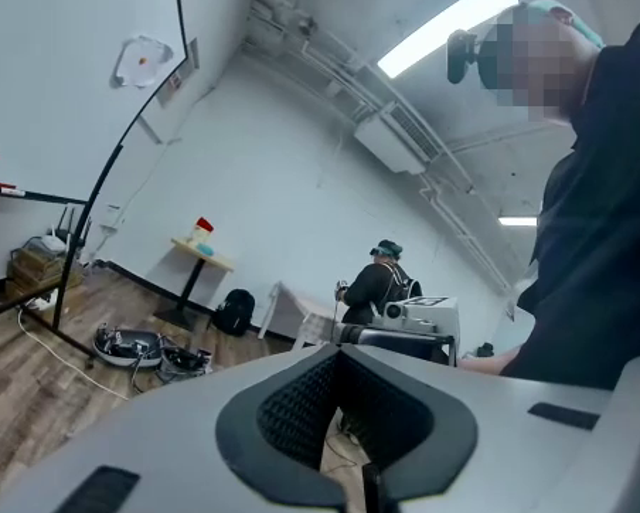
Okay, pixel (401, 186) versus pixel (307, 78): which one's closer to the camera? Format: JSON Answer: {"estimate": "pixel (307, 78)"}
Compute the depth of pixel (442, 67) in camera coordinates. Give it in m. Format: JSON Answer: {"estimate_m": 1.57}
need distance pixel (306, 47) to pixel (149, 206)
Give it in m. Format: JSON Answer: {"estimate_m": 2.52}
How far is pixel (320, 238) from where the picture was taken? Give it in m. Format: JSON Answer: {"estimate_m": 2.88}
i need the depth for pixel (149, 206)
Give it in m. Format: JSON Answer: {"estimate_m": 2.02}
Report the depth value at pixel (201, 313). Give it in m. Format: JSON Answer: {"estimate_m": 2.34}
How far is pixel (401, 186) to pixel (442, 67)? Give it in m. Format: JSON Answer: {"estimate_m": 1.92}
What is the distance between pixel (307, 78) and pixel (320, 238), measured point to point? Give it in m. Format: JSON Answer: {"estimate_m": 2.26}
